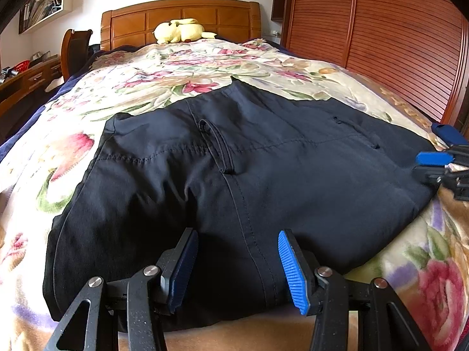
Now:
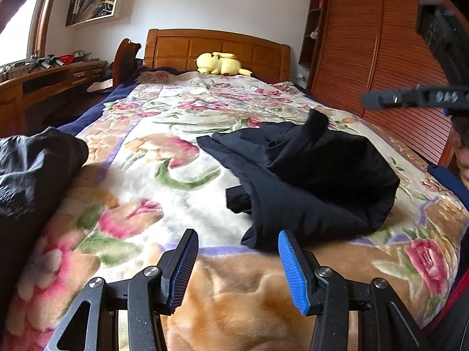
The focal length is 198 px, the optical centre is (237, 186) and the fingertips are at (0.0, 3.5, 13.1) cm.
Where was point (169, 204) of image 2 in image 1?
[35, 238]
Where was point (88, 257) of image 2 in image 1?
out of view
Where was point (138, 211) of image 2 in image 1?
[8, 254]
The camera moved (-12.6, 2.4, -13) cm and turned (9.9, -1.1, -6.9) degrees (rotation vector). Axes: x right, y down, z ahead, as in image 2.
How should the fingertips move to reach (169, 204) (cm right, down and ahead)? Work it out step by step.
Match in image 1: (35, 238)
Lens distortion: too large to triangulate
Estimated depth: about 23.1 cm
Right of the camera: about -8.3 cm
Down from the camera: about 2.2 cm
Offset = (right, down, depth) - fingertips = (-8.3, 2.2, 23.1) - (0.0, 3.5, 13.1) = (-8.3, -1.3, 10.0) cm
Between the fingers? no
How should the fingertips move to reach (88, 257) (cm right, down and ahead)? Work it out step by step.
Match in image 1: out of view, so can't triangulate
Estimated depth: about 13.4 cm
Right of the camera: about -13.8 cm
Down from the camera: about 6.6 cm
Offset = (right, down, depth) - fingertips = (-13.8, 6.6, 13.4) - (0.0, 3.5, 13.1) = (-13.8, 3.1, 0.3) cm
Between the fingers? no
